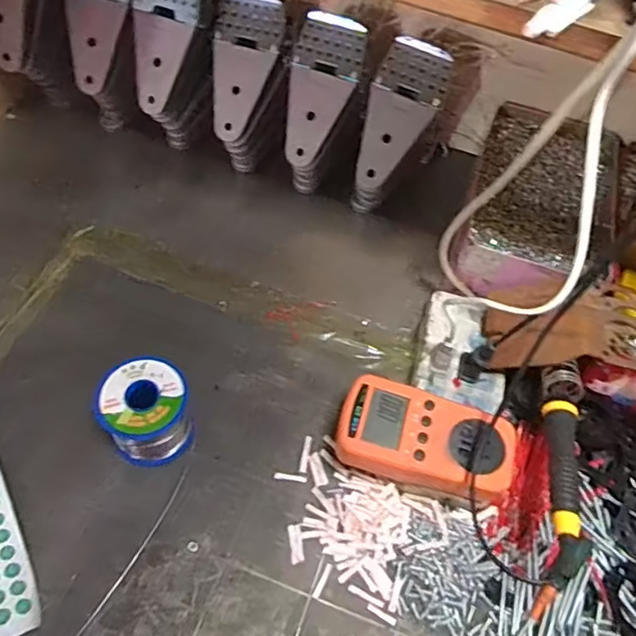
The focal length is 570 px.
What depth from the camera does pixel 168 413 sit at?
41.7 cm

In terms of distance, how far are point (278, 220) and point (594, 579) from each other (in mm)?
431

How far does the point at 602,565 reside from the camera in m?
0.435

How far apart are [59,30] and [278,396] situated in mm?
443

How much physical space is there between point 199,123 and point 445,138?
28.9 cm

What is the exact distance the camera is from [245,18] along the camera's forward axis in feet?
1.842

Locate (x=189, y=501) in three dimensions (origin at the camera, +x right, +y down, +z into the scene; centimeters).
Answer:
(-9.9, 14.2, 43.9)

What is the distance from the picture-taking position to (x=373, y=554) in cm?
42.6

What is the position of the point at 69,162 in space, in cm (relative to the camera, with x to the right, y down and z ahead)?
(-27.0, -16.9, 61.5)

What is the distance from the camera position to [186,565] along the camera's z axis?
0.416 meters

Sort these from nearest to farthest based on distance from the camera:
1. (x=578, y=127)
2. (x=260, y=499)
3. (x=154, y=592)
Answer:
(x=154, y=592)
(x=260, y=499)
(x=578, y=127)

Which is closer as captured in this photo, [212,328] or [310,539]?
[310,539]

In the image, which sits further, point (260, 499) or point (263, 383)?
point (263, 383)

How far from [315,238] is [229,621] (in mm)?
362

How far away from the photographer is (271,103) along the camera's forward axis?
600 mm

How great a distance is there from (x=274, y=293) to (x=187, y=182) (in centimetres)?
17.2

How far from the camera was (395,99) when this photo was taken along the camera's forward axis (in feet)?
1.787

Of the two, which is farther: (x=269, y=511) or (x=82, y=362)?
(x=82, y=362)

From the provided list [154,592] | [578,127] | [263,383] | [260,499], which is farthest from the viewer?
[578,127]

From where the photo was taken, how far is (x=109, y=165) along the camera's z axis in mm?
616

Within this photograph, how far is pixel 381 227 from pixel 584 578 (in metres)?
0.371

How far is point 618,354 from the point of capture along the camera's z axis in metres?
0.449

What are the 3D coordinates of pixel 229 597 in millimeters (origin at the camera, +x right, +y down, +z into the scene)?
(-64, 202, 409)
